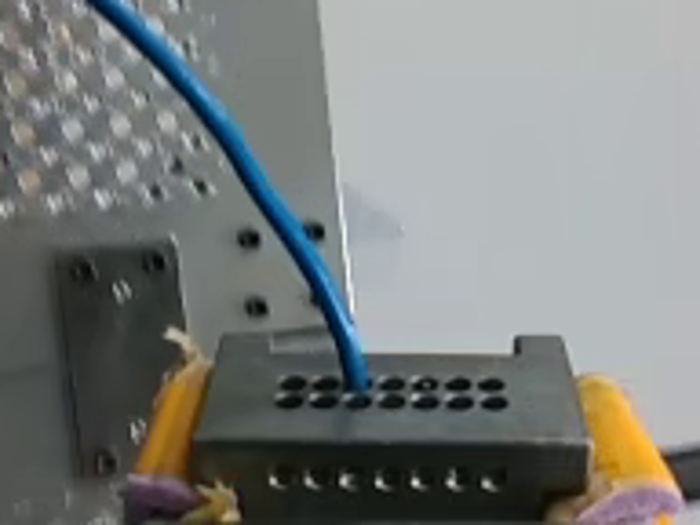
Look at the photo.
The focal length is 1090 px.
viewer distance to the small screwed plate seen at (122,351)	18.6 inches
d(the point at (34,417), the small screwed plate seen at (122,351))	1.8 inches
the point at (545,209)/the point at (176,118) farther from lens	the point at (545,209)
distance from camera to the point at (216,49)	18.9 inches
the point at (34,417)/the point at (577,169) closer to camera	the point at (34,417)
